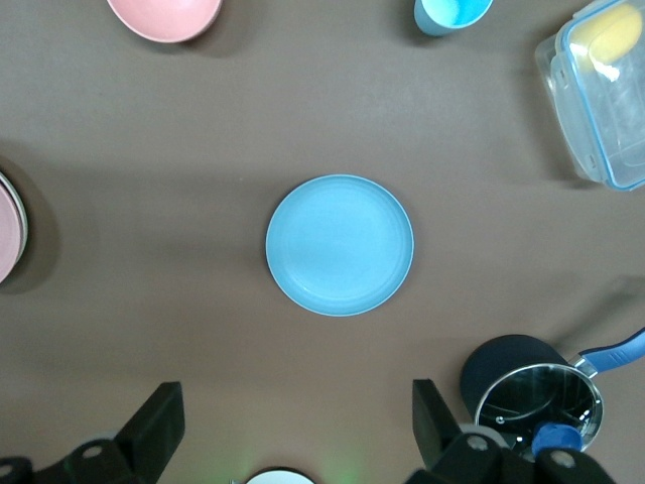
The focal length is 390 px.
Query: 4 inches: is the light blue plate located at column 339, row 236 wider than that?
Result: yes
Query: camera to the pink plate located at column 162, row 20 distance pls
Don't use digits.
Result: nineteen inches
Query: Estimate depth: the light blue plate located at column 339, row 236. Don't use digits.
Result: twenty-one inches
